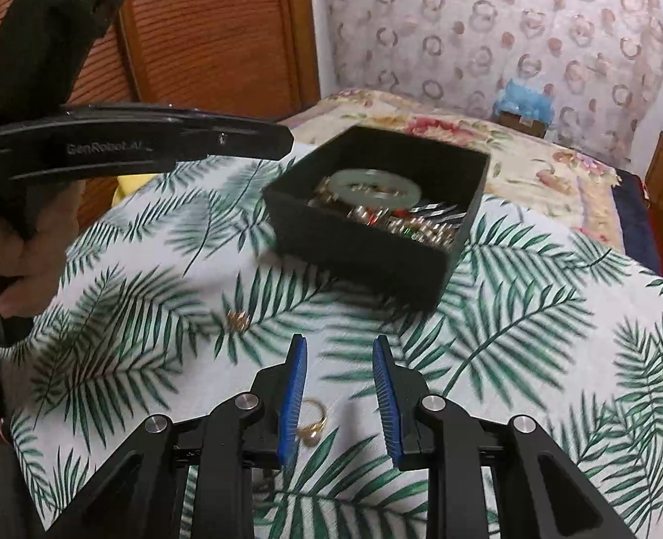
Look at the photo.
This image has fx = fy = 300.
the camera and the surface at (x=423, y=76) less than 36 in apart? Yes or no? No
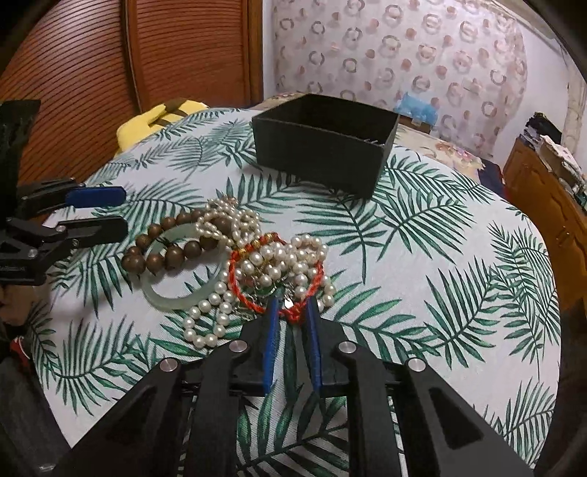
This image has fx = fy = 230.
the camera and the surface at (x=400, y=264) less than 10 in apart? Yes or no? Yes
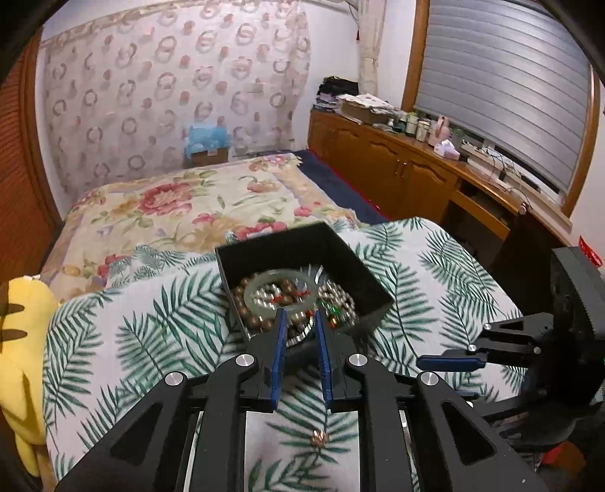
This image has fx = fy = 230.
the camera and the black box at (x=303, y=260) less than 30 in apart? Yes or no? Yes
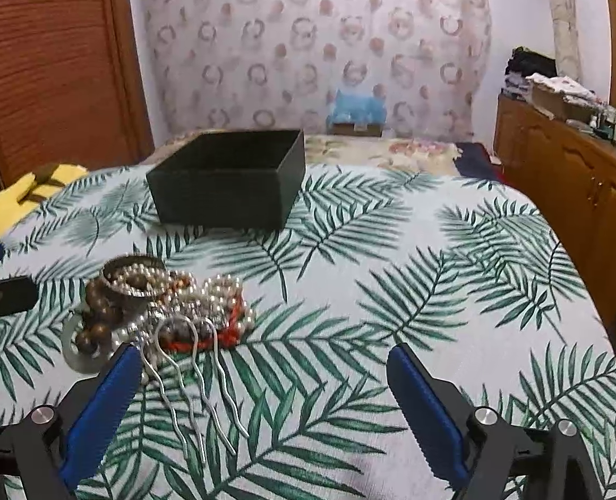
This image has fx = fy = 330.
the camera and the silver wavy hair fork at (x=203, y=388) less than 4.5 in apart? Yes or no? No
